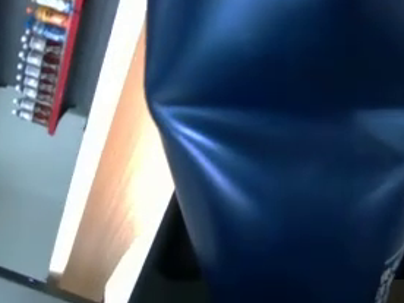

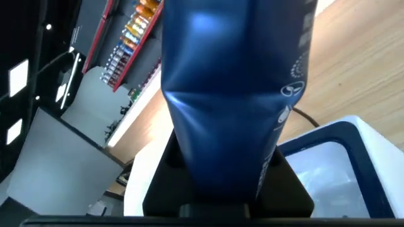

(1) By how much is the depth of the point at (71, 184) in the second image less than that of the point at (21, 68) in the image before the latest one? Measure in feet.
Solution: 5.6 feet
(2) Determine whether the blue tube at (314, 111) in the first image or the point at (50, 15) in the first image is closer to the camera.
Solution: The blue tube at (314, 111) in the first image
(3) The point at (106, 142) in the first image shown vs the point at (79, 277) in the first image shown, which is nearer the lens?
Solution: The point at (106, 142) in the first image shown
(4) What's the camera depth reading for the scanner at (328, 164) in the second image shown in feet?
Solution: Around 0.5 feet
